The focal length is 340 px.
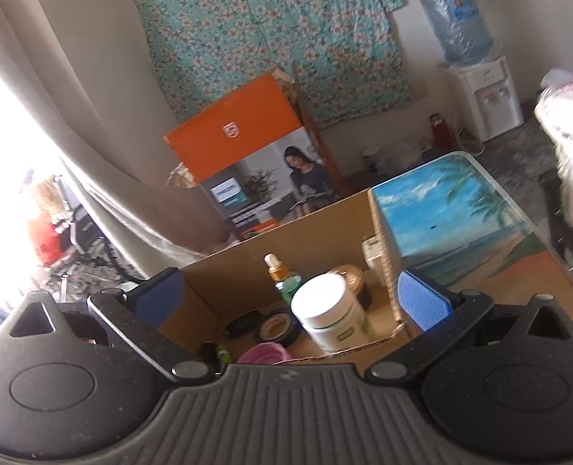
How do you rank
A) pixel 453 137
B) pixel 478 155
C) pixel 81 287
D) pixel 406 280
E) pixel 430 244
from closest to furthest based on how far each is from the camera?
1. pixel 406 280
2. pixel 430 244
3. pixel 478 155
4. pixel 453 137
5. pixel 81 287

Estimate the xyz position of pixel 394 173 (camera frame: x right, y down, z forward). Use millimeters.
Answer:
(543, -290, 1628)

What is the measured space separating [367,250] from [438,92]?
1.485 m

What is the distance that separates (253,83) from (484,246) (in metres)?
0.885

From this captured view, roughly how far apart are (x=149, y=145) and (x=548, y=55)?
86.08 inches

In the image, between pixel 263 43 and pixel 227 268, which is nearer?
pixel 227 268

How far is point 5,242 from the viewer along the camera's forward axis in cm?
181.9

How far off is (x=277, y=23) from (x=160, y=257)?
1313mm

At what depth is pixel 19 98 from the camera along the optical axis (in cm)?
103.0

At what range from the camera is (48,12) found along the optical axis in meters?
1.020

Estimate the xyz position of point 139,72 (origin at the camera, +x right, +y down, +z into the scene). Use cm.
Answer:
(-81.9, -86.0, 157.9)

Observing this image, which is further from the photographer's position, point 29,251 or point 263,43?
point 29,251

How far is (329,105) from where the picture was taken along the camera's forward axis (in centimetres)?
165.3

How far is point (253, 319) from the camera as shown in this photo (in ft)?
1.569

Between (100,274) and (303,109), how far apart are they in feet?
4.862

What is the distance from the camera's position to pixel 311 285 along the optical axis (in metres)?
0.305

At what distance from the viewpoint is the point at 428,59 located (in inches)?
55.98

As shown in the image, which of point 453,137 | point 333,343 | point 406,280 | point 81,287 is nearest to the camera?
point 406,280

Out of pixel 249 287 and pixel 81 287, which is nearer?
pixel 249 287

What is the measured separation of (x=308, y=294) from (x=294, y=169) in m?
0.920

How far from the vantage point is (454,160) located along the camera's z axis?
21.43 inches

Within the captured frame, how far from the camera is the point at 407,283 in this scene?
11.6cm

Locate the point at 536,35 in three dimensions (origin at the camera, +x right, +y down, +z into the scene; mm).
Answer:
(1330, -986, 1179)
